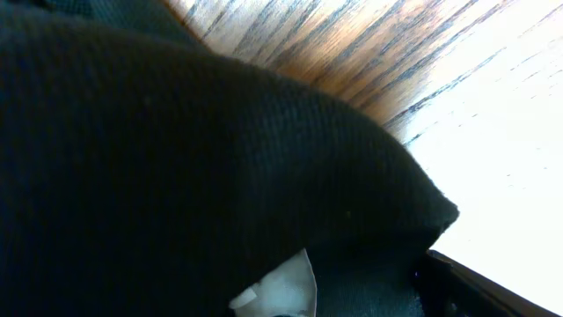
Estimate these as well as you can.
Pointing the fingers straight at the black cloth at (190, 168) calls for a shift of 18 mm left and 45 mm up.
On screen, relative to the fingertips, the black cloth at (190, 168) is higher.
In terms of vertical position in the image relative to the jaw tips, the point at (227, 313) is further down.
